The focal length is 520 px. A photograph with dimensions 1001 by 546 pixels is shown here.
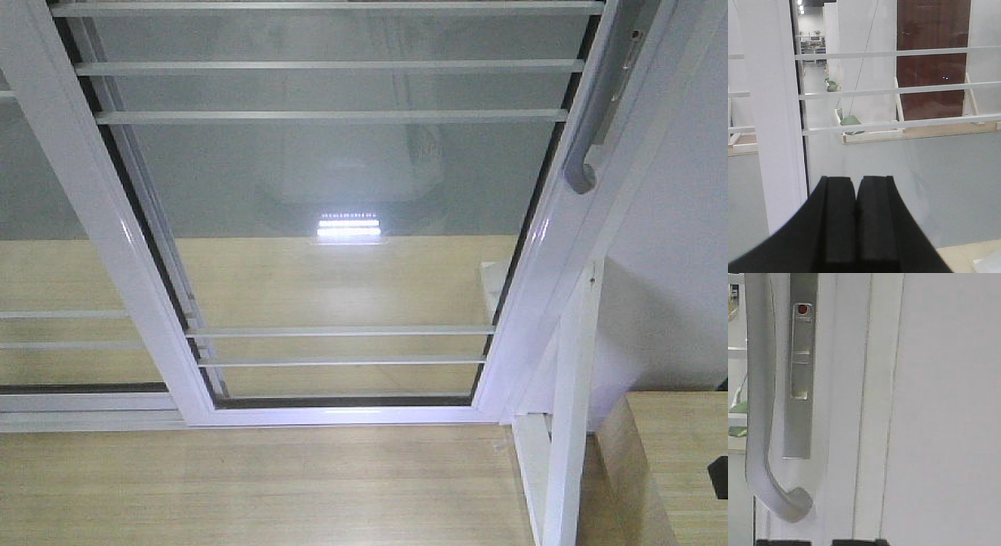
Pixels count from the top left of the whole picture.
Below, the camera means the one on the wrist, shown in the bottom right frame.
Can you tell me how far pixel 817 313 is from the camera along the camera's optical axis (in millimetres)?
492

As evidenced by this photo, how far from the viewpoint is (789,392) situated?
0.512 metres

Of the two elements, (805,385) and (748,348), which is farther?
(805,385)

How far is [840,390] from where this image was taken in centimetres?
50.6

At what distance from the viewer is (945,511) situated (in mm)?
574

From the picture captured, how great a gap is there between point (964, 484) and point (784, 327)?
0.253 meters

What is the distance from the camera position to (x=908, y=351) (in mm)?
508

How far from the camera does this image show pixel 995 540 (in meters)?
0.592

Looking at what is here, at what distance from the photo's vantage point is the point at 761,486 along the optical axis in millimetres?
468

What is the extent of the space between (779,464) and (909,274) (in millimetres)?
226

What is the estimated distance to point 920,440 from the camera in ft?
1.761

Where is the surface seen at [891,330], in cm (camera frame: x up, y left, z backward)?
(7.4, -2.5, -49.8)

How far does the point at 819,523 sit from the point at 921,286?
0.851 ft

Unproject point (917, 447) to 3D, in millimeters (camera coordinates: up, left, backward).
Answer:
(-39, -53, -538)

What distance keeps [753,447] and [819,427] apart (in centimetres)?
8.5

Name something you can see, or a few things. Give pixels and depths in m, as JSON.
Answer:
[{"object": "handle", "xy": [761, 362], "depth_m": 0.436}, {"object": "grey lock plate", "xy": [801, 340], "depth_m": 0.499}]
